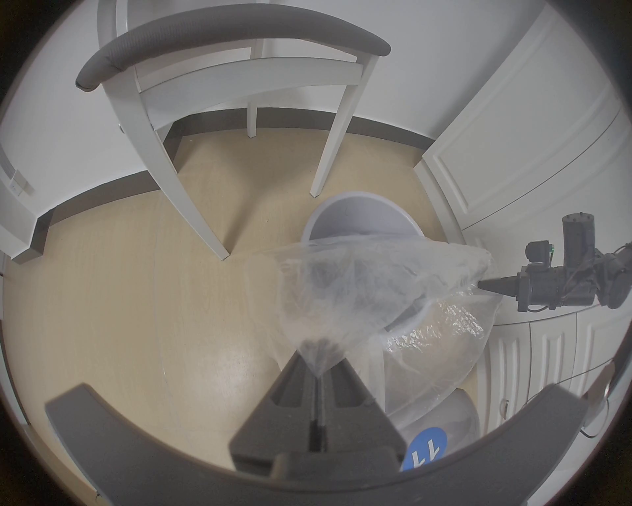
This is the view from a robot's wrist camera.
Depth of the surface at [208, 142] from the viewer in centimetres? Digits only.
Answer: 51.6
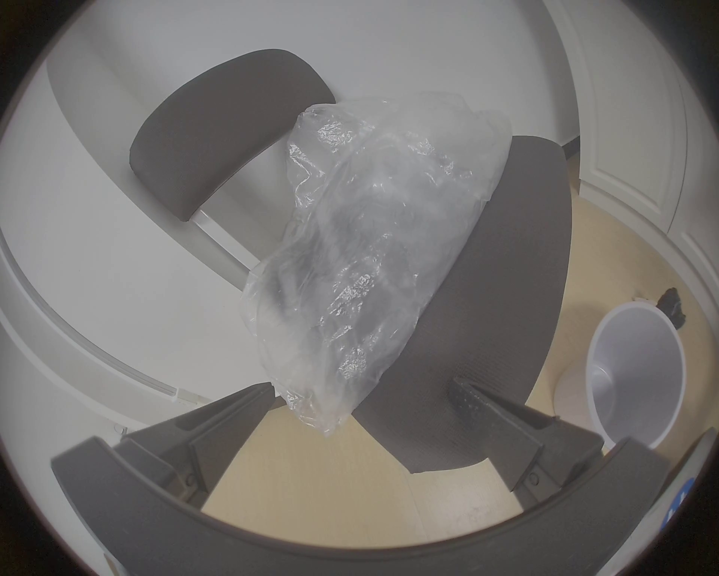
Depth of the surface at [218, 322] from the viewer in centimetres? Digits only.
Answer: 34.9
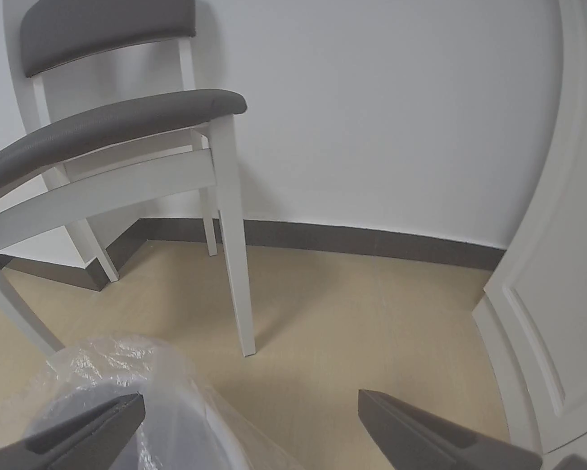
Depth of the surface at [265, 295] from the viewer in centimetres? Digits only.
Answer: 57.1
